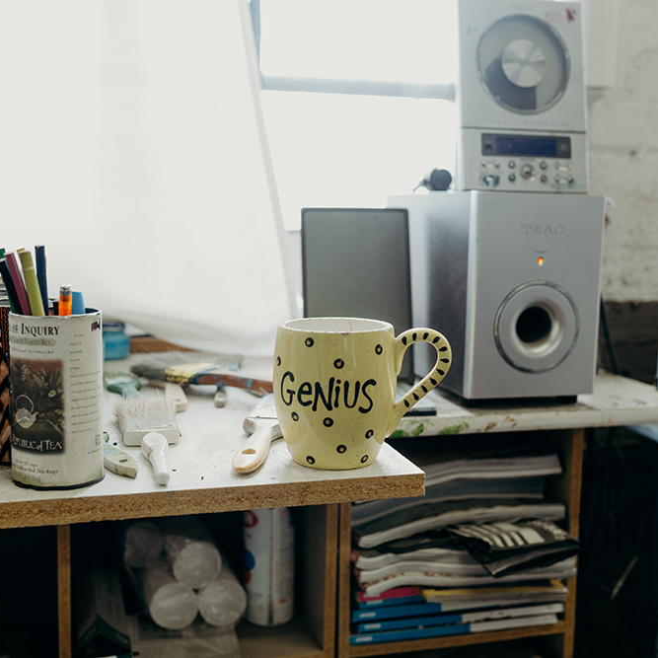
I'm curious how wide the mug with genius text at (344, 387) is. I need it in centimeters. A rough figure will do.
12 centimetres
Can you see whether the mug with genius text at (344, 387) or the paintbrush at (198, 372) is farther from the camera?
the paintbrush
Kindly provide the distance between the mug with genius text at (344, 387) and the paintbrush at (198, 372). I need it in centimeters. A rough figure will do.
28 centimetres
